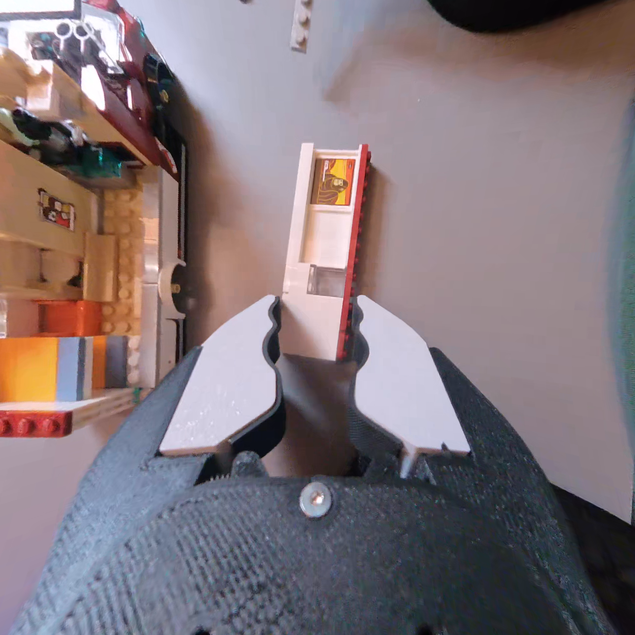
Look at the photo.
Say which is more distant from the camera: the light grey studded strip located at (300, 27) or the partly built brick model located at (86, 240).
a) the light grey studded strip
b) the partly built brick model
a)
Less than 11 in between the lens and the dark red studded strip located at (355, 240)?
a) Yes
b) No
a)
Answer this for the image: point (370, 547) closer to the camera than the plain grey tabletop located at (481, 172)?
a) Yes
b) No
a)
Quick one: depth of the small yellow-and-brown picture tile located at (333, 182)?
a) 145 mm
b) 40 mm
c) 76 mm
a)
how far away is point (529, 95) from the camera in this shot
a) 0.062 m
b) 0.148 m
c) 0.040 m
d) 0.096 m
b)
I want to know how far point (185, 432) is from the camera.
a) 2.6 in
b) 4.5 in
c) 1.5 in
a)
